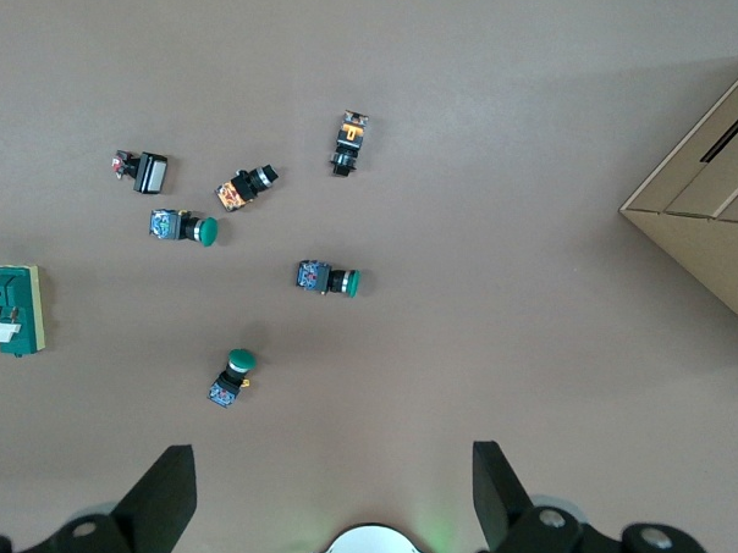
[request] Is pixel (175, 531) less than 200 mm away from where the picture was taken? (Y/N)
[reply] Y
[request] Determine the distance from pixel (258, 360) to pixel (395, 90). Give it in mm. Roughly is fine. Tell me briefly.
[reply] The distance of pixel (258, 360) from pixel (395, 90) is about 405 mm.
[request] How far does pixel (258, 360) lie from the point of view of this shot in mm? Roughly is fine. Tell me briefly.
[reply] From the viewpoint of this photo, pixel (258, 360) is 666 mm away.
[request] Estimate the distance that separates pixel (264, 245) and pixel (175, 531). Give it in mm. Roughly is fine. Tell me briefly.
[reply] Pixel (264, 245) and pixel (175, 531) sit about 518 mm from each other.
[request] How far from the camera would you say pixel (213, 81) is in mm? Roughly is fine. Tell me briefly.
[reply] The camera sees pixel (213, 81) at a depth of 591 mm.
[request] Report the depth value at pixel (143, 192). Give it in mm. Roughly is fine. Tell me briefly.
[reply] The distance from the camera to pixel (143, 192) is 593 mm.
